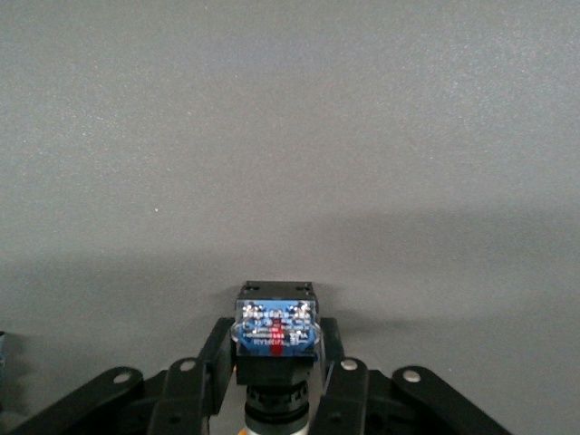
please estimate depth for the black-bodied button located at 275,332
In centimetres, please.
Around 14.0 cm.
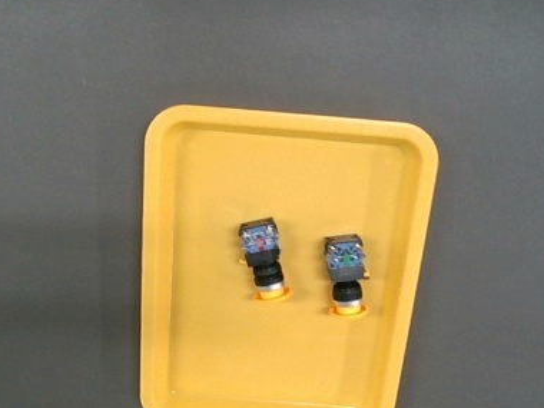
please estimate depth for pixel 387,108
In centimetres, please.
Around 52.7 cm.
